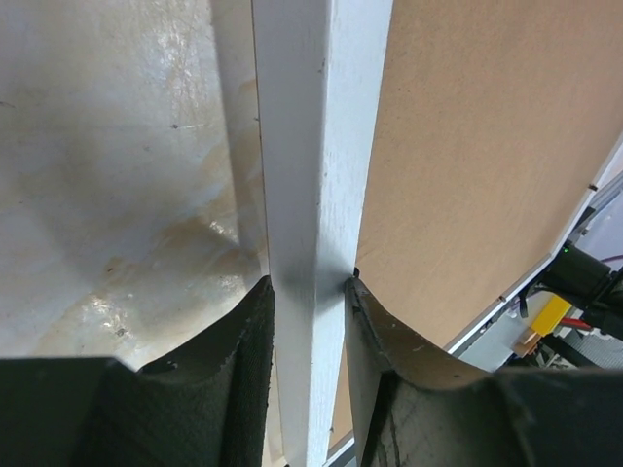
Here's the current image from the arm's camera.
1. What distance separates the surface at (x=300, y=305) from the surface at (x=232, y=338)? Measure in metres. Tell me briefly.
The distance of the surface at (x=300, y=305) from the surface at (x=232, y=338) is about 0.060 m.
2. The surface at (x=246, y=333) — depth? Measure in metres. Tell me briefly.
The estimated depth of the surface at (x=246, y=333) from the camera is 0.094 m.
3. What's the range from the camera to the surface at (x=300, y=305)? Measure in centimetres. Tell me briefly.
The z-distance from the camera to the surface at (x=300, y=305) is 14.8 cm.
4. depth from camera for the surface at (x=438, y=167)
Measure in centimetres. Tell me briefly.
In camera coordinates, the surface at (x=438, y=167) has a depth of 19.1 cm.
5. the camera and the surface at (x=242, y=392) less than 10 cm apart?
Yes
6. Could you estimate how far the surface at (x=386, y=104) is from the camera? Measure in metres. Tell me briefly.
The range from the camera to the surface at (x=386, y=104) is 0.139 m.
